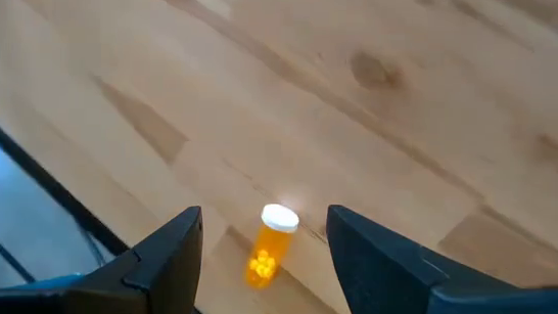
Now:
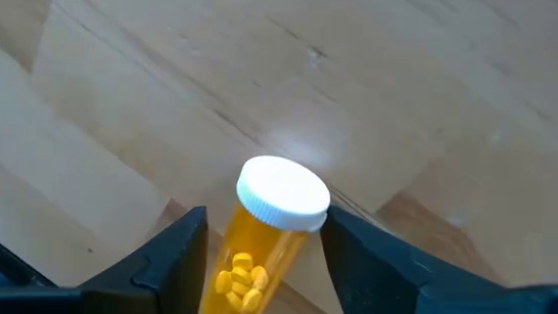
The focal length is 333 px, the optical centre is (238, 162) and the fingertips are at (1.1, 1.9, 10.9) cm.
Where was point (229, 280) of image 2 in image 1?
[256, 263]
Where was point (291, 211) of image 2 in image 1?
[283, 224]
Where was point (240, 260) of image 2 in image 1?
[261, 253]
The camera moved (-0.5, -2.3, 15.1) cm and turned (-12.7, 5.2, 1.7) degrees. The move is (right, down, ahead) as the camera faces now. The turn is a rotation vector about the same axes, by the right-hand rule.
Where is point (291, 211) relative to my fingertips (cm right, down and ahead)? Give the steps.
Match in image 1: (283, 224)
Lens distortion: small
Without the rotation = (283, 224) rotated by (12.7, -5.2, -1.7) degrees = (253, 148)
Shift in y = 148 - 211 = -63 px
Pixels from centre = 148 - 162 = -14 px
Depth = (focal length * move down - pixels from centre * move ahead) / shift = (333 * (-2.3) - (-14) * 15.1) / (-63) = (-765.9 - (-211.4)) / (-63) = -554.5 / (-63) = 8.8 cm
Right of the camera = (x - centre x) * depth / focal length = (291 - 238) * 8.8 / 333 = 1.4 cm
Down from the camera = (y - centre y) * depth / focal length = (211 - 162) * 8.8 / 333 = 1.3 cm
Offset = (right, down, depth) - fingertips = (1.4, 1.3, 8.8) - (1.1, 1.9, 10.9) = (0.3, -0.6, -2.1) cm
Between the fingers? maybe
